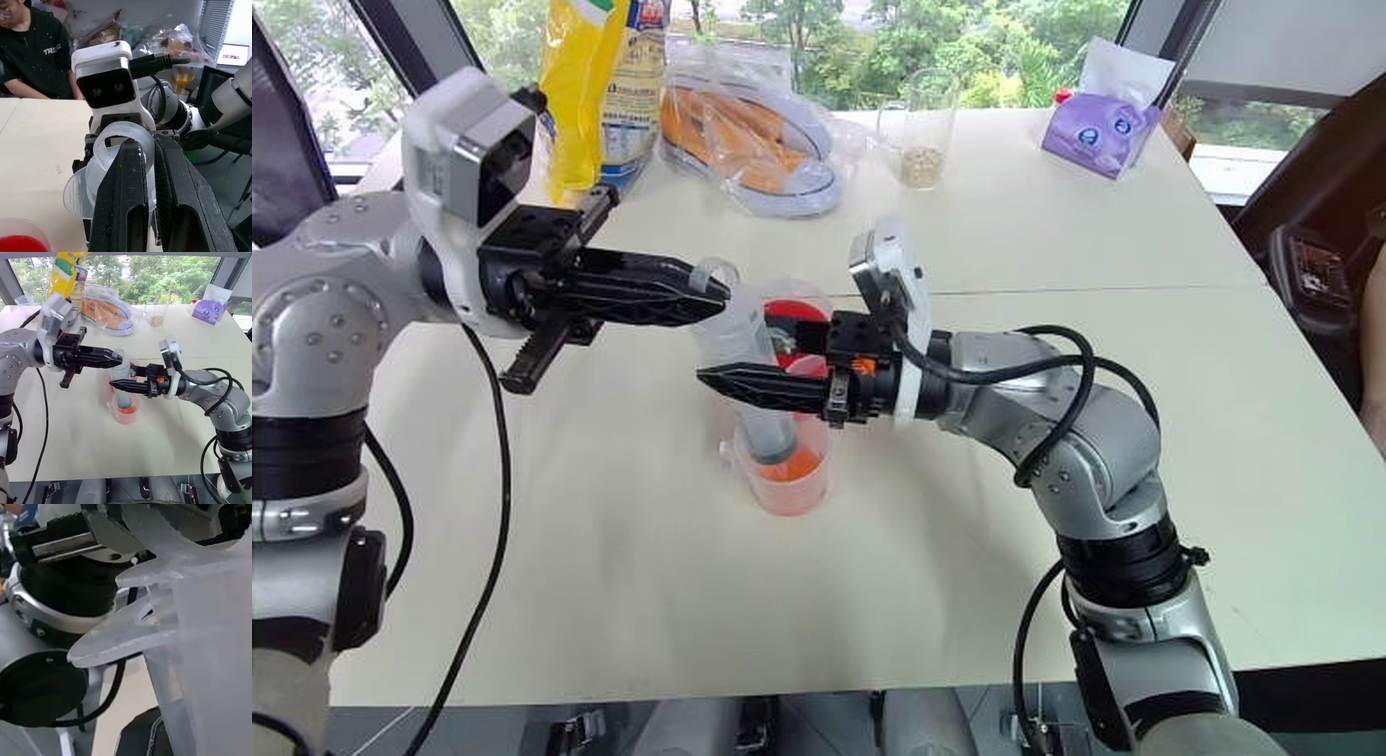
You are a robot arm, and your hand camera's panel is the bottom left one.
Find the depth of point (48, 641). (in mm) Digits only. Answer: 282
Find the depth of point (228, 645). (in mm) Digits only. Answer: 70
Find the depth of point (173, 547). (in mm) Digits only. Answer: 90
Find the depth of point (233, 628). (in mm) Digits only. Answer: 70
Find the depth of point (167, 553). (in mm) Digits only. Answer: 89
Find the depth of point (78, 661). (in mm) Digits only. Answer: 78
